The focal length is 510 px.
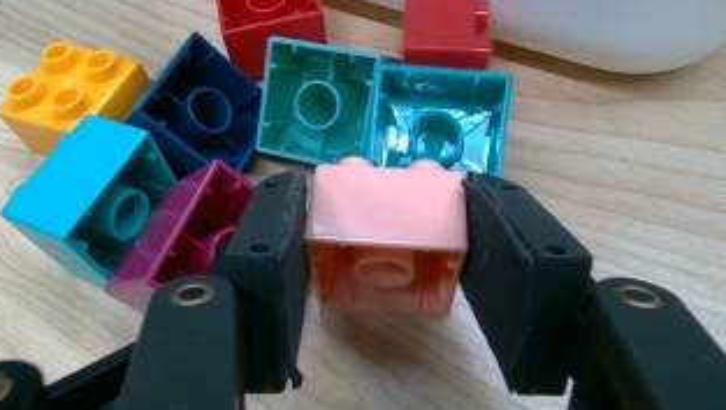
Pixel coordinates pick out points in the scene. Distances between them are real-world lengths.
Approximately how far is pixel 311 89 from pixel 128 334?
79 mm

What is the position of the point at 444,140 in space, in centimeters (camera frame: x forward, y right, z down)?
(13.1, 2.1, -1.7)

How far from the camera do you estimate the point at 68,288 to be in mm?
130

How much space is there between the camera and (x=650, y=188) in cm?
13.8

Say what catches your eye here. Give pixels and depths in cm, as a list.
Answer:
- pale pink plastic building brick [386,235]: 9.1 cm
- magenta plastic brick [184,232]: 11.2 cm

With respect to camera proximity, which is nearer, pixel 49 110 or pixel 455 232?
pixel 455 232

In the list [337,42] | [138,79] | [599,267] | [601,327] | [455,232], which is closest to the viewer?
[601,327]

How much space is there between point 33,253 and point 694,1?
187 mm

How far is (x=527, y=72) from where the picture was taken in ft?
0.539

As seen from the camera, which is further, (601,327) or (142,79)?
(142,79)

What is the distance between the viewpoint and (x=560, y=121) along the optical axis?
0.500 feet

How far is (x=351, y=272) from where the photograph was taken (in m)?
0.097

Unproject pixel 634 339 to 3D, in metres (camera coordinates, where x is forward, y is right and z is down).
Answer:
(0.062, 0.032, 0.016)

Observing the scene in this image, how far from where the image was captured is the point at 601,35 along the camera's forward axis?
5.57 inches

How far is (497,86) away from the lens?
0.127 metres

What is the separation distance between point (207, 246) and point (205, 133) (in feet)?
0.131

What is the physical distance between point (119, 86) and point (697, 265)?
0.162 meters

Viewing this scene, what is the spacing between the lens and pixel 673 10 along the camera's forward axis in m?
0.130
